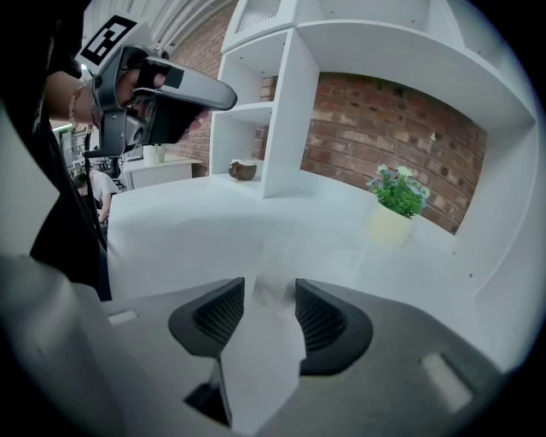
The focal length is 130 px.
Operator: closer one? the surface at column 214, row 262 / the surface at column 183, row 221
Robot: The surface at column 214, row 262.
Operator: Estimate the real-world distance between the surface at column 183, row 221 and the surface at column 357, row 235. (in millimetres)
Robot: About 363 millimeters.
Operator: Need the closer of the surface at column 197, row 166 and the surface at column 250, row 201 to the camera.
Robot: The surface at column 250, row 201.
